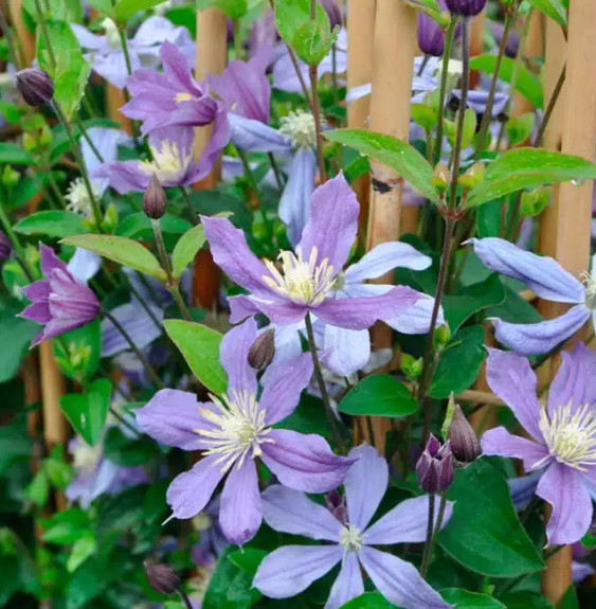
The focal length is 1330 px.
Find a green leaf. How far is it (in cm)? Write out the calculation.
Location: (391, 157)
Endpoints: (325, 131), (437, 192)
Size in the image = √((437 - 325)² + (192 - 131)²) = 128 px
Physical size ≈ 4.8 cm
Distance from the camera = focal length × physical size / size in the image = 1330 × 4.8 / 128 = 49.9 cm
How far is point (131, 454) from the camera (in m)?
0.744
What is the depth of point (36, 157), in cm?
73.0
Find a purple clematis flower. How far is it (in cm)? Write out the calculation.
Location: (241, 437)
Endpoints: (227, 537), (254, 321)
Size in the image = √((254 - 227)² + (537 - 321)²) = 218 px
Physical size ≈ 9.1 cm
Distance from the camera = focal length × physical size / size in the image = 1330 × 9.1 / 218 = 55.5 cm
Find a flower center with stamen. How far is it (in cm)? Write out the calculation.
Location: (235, 428)
Endpoints: (227, 470), (239, 391)
Size in the image = √((239 - 227)² + (470 - 391)²) = 80 px
Physical size ≈ 3.4 cm
Distance from the camera = focal length × physical size / size in the image = 1330 × 3.4 / 80 = 56.5 cm
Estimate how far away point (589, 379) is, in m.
0.570
